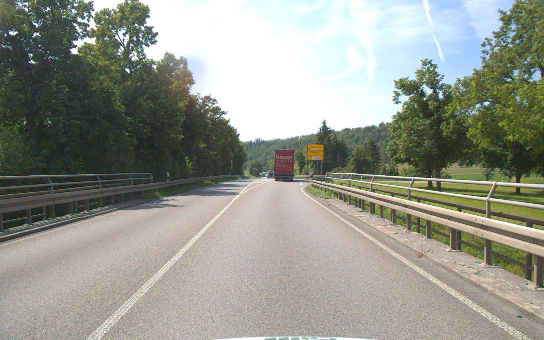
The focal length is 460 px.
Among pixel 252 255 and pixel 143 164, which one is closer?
pixel 252 255

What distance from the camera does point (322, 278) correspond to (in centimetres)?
648

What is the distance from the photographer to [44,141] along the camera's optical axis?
74.8 feet

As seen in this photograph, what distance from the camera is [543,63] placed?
2661cm

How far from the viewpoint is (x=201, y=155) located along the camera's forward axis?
54.9 meters

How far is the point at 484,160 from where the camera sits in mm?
50650

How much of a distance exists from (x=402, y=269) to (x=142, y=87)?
26.4m

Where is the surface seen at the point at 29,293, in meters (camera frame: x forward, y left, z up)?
(5.70, 3.07, -1.50)

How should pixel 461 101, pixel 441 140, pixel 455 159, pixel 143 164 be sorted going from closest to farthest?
pixel 143 164 < pixel 461 101 < pixel 441 140 < pixel 455 159

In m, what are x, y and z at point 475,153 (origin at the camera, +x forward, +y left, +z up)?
(44.32, -19.30, 1.30)

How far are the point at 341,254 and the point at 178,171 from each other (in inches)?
1318

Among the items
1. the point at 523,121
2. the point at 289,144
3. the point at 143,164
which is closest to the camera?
the point at 523,121

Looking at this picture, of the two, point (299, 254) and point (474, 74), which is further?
point (474, 74)

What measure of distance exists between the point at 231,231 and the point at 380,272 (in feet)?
16.7

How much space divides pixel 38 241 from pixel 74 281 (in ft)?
15.0

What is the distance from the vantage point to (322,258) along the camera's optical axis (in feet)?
26.1

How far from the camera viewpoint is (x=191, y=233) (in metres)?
10.9

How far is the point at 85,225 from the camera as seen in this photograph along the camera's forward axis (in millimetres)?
12907

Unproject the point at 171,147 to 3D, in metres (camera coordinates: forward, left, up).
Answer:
(34.68, 7.96, 1.44)

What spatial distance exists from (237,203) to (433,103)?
1093 inches

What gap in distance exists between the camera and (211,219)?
45.7 feet

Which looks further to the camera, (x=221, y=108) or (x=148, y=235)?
(x=221, y=108)

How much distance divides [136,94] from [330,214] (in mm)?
19288
